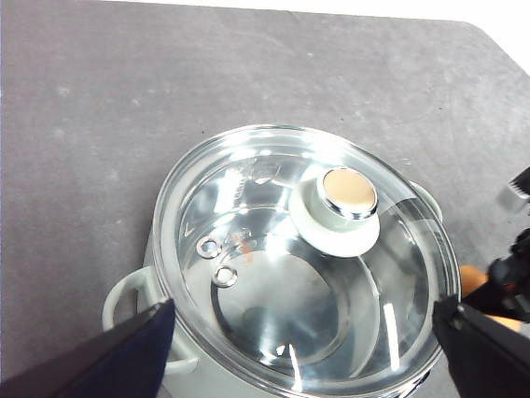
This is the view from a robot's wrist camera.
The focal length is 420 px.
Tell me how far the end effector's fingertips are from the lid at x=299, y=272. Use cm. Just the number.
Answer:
29.0
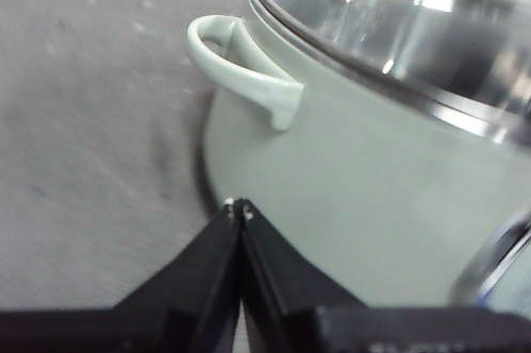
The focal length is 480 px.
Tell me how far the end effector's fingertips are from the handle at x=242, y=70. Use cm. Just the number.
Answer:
8.1
